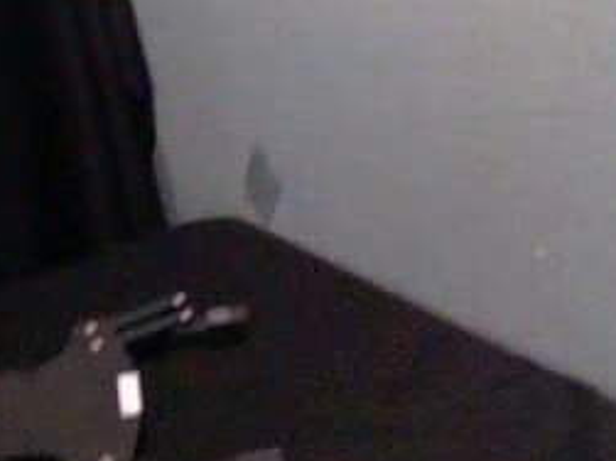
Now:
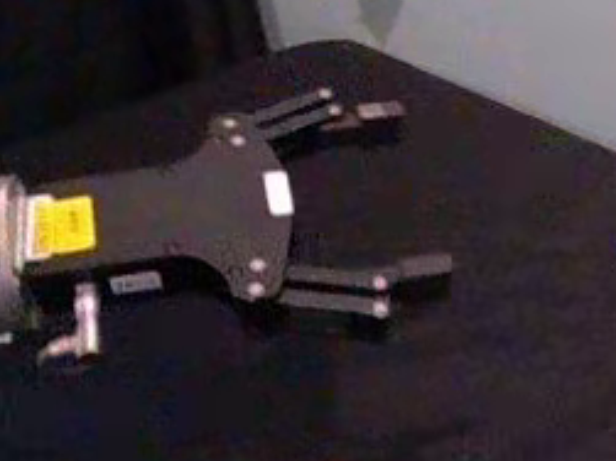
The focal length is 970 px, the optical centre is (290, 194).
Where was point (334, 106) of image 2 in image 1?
[186, 311]
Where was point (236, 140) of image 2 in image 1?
[96, 344]
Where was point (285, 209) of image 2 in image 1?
[135, 409]
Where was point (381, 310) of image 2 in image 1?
out of view
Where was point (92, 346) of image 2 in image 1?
out of view
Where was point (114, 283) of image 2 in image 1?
out of view
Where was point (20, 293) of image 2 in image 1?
out of view
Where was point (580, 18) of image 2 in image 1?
[432, 209]
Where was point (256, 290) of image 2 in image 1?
out of view
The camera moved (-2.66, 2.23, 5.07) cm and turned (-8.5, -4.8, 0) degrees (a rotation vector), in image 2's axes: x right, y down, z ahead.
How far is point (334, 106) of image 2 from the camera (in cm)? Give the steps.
Match in image 1: (186, 311)
Lens distortion: small
Without the rotation = (186, 311) rotated by (8.5, 4.8, 0) degrees = (268, 166)
Shift in x = 268 - 334 = -66 px
Pixels from centre = 268 - 290 = -22 px
Depth = (focal length * move right - pixels from centre * move ahead) / shift = (970 * (-2.66) - (-22) * 5.07) / (-66) = (-2580.2 - (-111.54)) / (-66) = -2468.66 / (-66) = 37.4 cm
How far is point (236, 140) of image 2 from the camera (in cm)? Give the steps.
Match in image 1: (96, 344)
Lens distortion: small
Without the rotation = (96, 344) rotated by (8.5, 4.8, 0) degrees = (181, 198)
Shift in y = 198 - 140 = 58 px
Pixels from centre = 198 - 194 = 4 px
Depth = (focal length * move down - pixels from centre * move ahead) / shift = (970 * 2.23 - 4 * 5.07) / 58 = (2163.1 - 20.28) / 58 = 2142.82 / 58 = 36.9 cm
